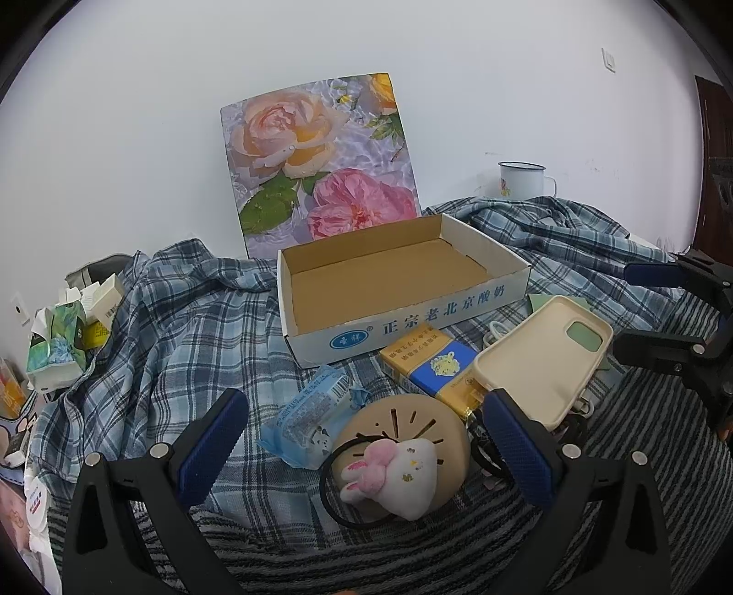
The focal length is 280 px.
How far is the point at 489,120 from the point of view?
495mm

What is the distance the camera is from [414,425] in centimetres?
15.5

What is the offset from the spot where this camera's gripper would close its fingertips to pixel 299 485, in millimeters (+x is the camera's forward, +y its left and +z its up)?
(15, 41, -75)

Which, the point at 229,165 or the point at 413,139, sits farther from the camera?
the point at 413,139

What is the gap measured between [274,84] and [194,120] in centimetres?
16.0

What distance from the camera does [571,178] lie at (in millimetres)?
619

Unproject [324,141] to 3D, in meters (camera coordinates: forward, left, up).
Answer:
(0.393, 0.069, 0.270)

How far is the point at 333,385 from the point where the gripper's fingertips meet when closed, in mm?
50

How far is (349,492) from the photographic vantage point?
11.9 cm

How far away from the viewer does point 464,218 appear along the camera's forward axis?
40.3 cm

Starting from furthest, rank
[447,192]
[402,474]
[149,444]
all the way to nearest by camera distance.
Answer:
[447,192]
[149,444]
[402,474]

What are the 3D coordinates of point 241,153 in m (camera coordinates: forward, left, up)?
(0.377, 0.205, 0.253)

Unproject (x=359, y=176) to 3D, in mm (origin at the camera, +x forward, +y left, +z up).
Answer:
(419, 11, 213)

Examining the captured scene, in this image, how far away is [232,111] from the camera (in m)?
0.350

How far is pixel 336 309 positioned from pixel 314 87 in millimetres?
382

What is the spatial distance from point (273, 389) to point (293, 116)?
0.413 m

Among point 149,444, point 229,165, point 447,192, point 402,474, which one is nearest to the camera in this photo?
point 402,474

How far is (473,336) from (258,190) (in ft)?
1.246

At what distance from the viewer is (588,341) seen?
188mm

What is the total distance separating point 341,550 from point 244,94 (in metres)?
0.604

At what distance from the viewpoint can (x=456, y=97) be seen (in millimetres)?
456

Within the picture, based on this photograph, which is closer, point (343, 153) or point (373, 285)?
point (373, 285)

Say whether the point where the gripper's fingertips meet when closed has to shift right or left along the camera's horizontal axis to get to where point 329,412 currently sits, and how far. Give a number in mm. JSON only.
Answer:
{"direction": "left", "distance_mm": 24}

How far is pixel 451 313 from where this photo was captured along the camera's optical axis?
241 mm

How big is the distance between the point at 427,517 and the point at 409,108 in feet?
2.014

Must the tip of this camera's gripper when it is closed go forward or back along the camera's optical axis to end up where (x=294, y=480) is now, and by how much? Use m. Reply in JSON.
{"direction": "forward", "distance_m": 0.019}

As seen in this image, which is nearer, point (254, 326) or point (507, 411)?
point (507, 411)
